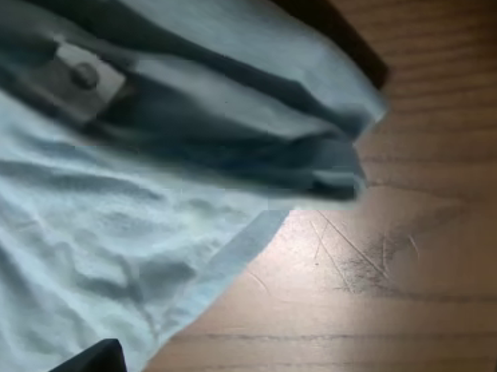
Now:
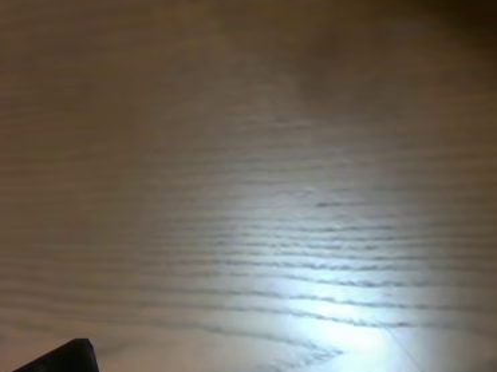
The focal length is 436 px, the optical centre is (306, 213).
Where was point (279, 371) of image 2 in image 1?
[188, 258]
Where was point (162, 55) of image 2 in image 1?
out of view
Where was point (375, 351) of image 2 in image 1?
[292, 222]
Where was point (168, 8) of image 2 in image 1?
out of view
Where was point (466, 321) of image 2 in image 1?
[388, 176]
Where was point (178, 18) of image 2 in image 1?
out of view
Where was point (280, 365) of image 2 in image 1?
[189, 252]
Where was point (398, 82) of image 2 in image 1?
out of view
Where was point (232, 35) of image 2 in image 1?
out of view
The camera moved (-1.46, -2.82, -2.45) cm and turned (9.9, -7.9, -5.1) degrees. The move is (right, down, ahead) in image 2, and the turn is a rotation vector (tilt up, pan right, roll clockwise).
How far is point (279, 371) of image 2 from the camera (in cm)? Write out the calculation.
Same point in image 1: (188, 258)
Lens distortion: small
With the camera's turn undone = (188, 258) rotated by (-9.9, 7.9, 5.1) degrees = (241, 326)
Disparity in y = 326 - 371 = -45 px
Pixels from centre = 326 - 213 = 113 px
Depth = (focal length * move down - pixels from centre * move ahead) / disparity = (436 * (-2.82) - 113 * (-2.45)) / (-45) = (-1229.52 - (-276.85)) / (-45) = -952.67 / (-45) = 21.2 cm
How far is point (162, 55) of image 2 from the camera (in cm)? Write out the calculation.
Same point in image 1: out of view, so can't triangulate
Estimated depth: about 17.1 cm
